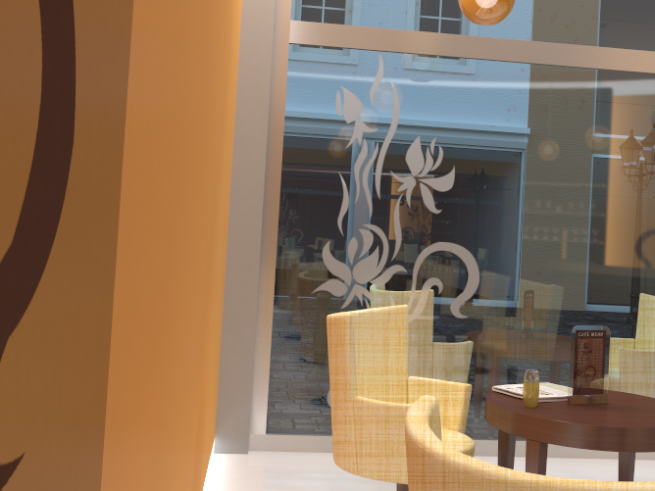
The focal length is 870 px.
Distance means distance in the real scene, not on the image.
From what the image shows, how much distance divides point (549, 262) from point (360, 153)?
140cm

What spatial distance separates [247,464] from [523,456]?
5.71ft

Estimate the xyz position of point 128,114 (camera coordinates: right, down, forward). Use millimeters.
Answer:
(-288, -191, 1272)

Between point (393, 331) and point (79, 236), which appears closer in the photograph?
point (79, 236)

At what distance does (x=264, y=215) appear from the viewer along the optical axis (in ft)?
17.5

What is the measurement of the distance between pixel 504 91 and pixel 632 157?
37.4 inches

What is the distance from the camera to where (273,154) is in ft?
17.5

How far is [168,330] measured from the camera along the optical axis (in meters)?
2.06

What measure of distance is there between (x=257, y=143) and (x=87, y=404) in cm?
422

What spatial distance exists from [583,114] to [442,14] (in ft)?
3.66

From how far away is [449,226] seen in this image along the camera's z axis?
17.9ft

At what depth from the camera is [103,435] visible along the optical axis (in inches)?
49.1

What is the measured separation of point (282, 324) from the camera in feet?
17.6

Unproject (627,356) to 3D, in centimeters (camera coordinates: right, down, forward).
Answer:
(193, 71, 555)

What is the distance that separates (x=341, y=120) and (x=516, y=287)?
5.02 feet

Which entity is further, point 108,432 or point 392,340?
point 392,340

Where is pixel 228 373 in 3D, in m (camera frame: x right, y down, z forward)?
(-0.58, 0.76, 5.27)

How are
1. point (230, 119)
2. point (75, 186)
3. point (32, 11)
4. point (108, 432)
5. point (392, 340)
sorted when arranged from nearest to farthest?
1. point (32, 11)
2. point (75, 186)
3. point (108, 432)
4. point (392, 340)
5. point (230, 119)

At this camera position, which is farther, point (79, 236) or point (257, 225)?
point (257, 225)

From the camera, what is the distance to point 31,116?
2.48 ft

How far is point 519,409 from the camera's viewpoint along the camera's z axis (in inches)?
139

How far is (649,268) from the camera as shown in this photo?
5544 mm

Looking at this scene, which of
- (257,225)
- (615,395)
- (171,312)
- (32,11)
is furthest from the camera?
(257,225)
